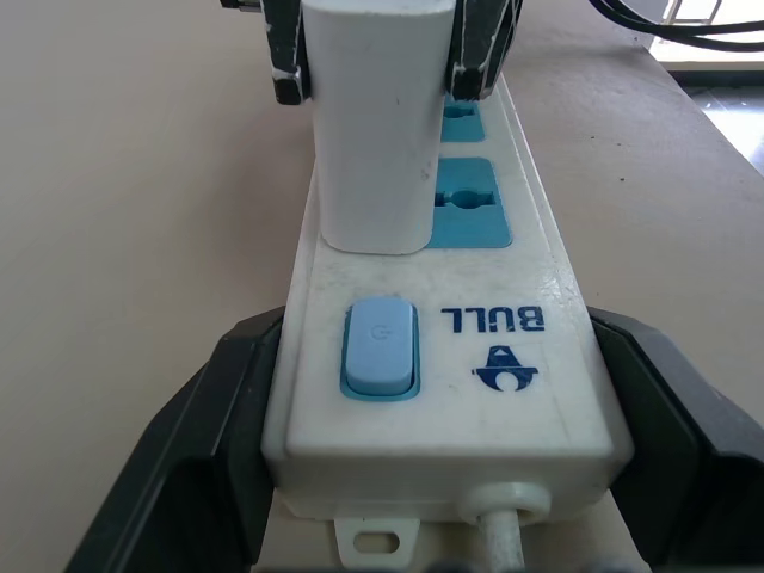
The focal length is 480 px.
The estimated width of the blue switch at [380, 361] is 1.2 centimetres.
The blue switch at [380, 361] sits 7.7 centimetres from the camera.
